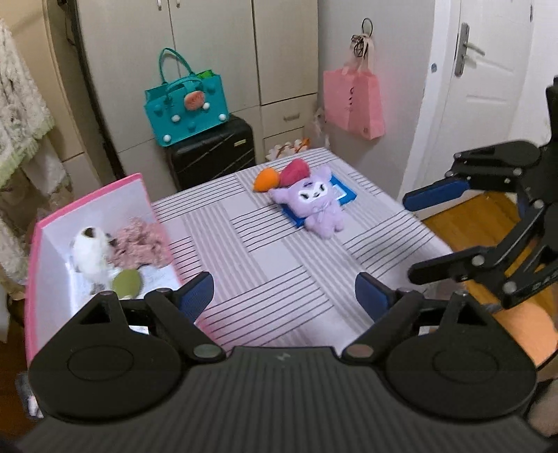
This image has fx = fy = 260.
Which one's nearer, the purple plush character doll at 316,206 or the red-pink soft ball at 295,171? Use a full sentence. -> Between the purple plush character doll at 316,206 and the red-pink soft ball at 295,171, the one that comes first in depth is the purple plush character doll.
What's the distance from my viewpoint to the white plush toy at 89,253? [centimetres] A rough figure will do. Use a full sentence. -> The z-distance from the camera to the white plush toy at 89,253 is 29cm.
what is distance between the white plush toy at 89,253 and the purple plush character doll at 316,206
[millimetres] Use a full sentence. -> The white plush toy at 89,253 and the purple plush character doll at 316,206 are 346mm apart.
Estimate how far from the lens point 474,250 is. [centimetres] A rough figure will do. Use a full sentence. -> The z-distance from the camera to point 474,250 is 12cm.
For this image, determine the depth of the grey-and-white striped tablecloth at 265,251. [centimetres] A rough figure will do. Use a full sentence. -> The z-distance from the camera to the grey-and-white striped tablecloth at 265,251 is 38cm.
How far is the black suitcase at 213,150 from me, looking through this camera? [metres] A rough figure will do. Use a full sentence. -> The black suitcase at 213,150 appears at a camera distance of 0.95m.
